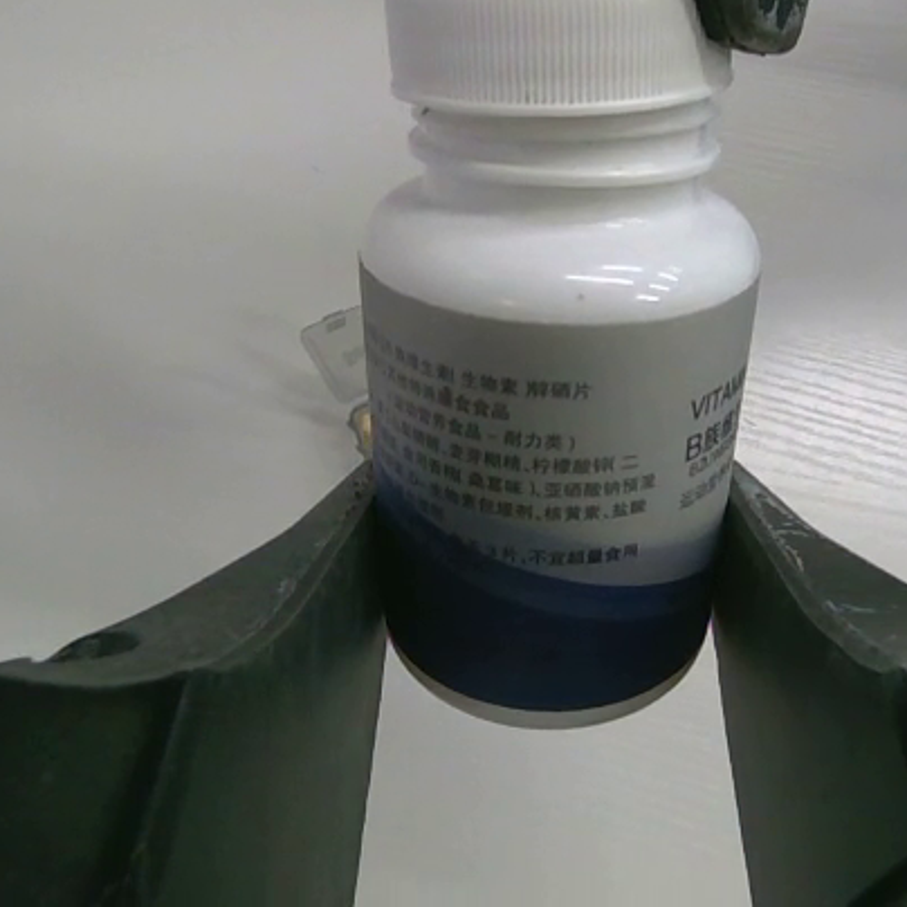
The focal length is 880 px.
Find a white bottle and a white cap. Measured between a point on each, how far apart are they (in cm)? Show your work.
White bottle: pixel (557, 279), depth ≈ 9.2 cm
White cap: pixel (524, 37), depth ≈ 8.6 cm
Offset across the image ≈ 2.3 cm
Depth offset = 9.2 − 8.6 = 0.6 cm
Total distance = √(offset across the image² + depth offset²) = √(2.3² + 0.6²) = 2.4 cm
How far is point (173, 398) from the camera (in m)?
0.366
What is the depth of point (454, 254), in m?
0.094
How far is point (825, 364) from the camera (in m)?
0.364
